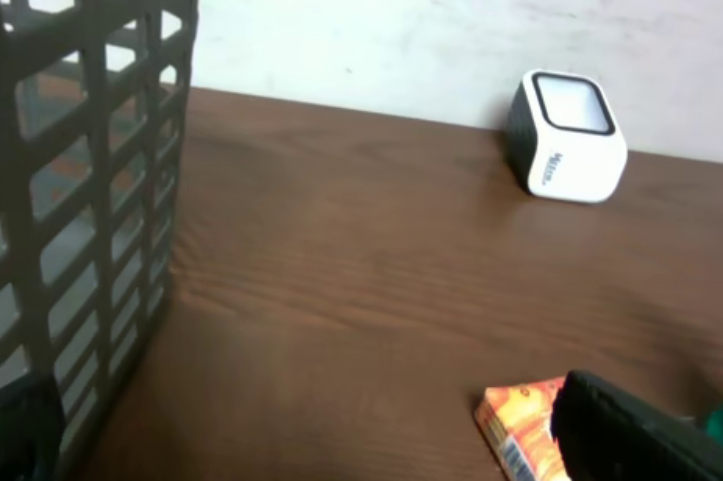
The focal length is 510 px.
Prompt: What's the depth of the scanner in this frame? No need to be exact.
Response: about 46cm

Prompt: What's the z-distance of the orange box from the camera? No need to be exact.
Response: about 25cm

Prompt: Do you know how wide the scanner is? No need to be exact.
Response: about 12cm

